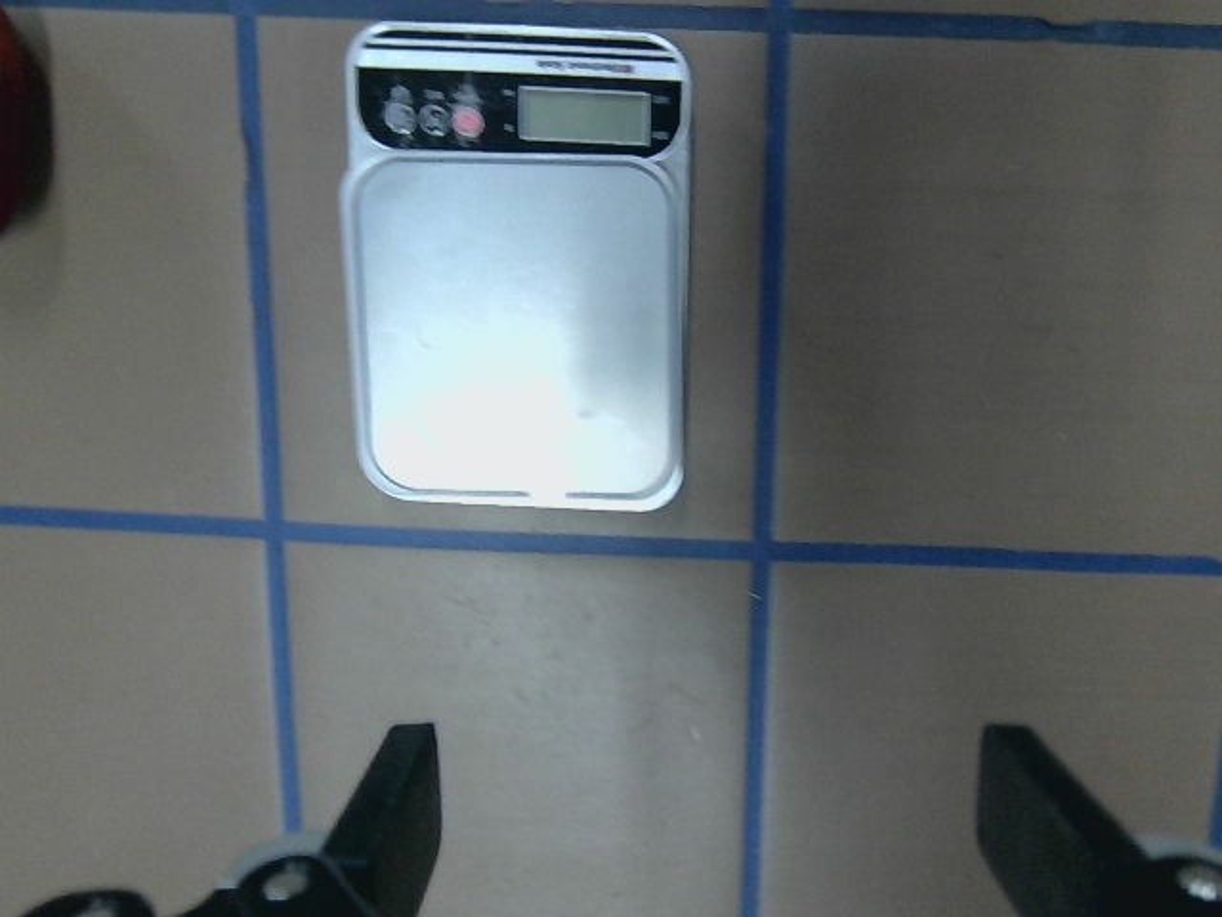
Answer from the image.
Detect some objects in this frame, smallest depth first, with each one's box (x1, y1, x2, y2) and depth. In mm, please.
silver digital scale: [342, 23, 691, 510]; 388 mm
dark red round object: [0, 10, 31, 229]; 391 mm

